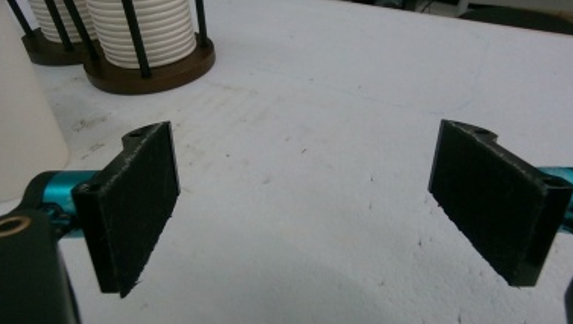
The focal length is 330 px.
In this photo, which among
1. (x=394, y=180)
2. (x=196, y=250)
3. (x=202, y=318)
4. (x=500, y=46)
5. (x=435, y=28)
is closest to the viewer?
(x=202, y=318)

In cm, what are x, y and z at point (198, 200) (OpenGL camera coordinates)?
(-4.5, -1.9, -16.7)

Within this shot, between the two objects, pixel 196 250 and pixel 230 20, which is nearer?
pixel 196 250

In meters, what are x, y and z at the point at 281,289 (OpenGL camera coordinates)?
(-0.002, -0.050, -0.131)

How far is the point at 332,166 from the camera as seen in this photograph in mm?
184

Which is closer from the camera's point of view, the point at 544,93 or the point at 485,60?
the point at 544,93

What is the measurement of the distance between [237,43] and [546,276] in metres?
0.288

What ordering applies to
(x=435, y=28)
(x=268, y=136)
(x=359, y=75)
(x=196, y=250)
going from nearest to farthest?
(x=196, y=250), (x=268, y=136), (x=359, y=75), (x=435, y=28)

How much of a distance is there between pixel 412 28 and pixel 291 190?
0.263 meters

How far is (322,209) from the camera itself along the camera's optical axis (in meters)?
0.161

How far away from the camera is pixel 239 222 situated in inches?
6.13

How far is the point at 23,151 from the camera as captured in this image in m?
0.161

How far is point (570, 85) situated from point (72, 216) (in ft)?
1.044

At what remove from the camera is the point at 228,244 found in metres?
0.147

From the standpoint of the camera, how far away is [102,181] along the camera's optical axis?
0.070 m

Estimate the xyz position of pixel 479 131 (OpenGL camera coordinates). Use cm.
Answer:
(5.5, 0.9, -9.5)

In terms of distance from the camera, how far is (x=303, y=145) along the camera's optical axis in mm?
198

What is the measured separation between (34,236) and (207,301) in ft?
0.264

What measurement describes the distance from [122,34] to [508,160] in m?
0.252

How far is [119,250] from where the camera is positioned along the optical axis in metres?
0.070

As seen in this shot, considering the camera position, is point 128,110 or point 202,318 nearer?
point 202,318

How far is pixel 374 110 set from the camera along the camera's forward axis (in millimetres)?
226

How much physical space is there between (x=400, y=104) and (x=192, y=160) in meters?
0.146
